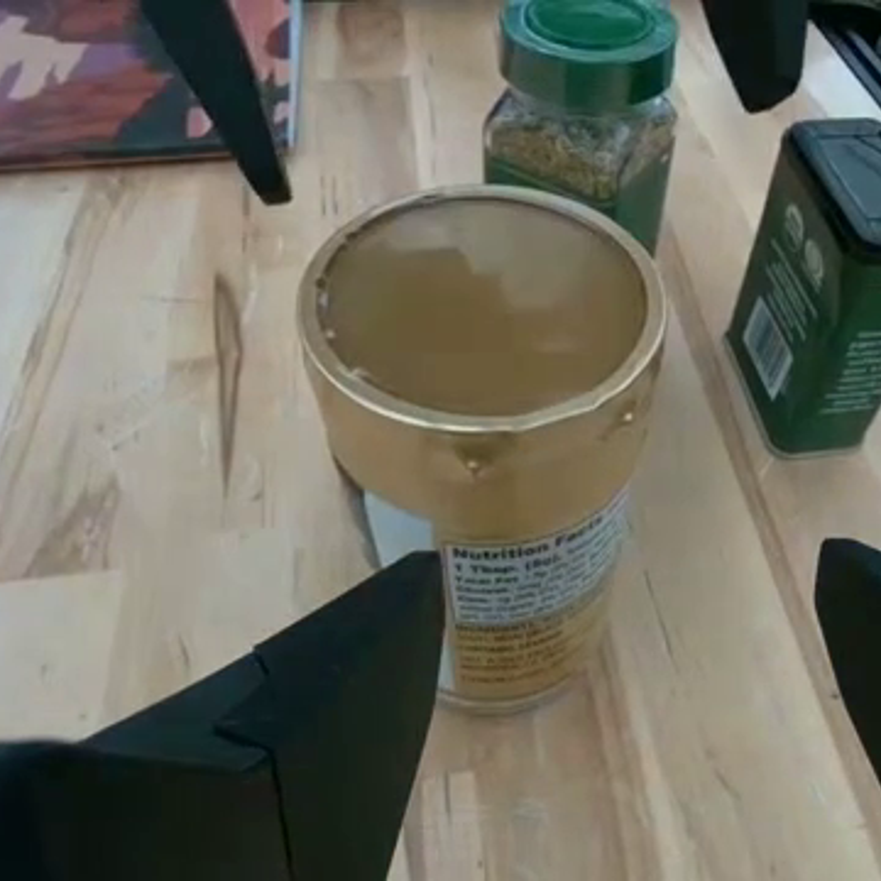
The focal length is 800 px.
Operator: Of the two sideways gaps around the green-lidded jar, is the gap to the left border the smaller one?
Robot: No.
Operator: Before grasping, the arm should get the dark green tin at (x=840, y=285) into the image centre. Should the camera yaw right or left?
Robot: Right.
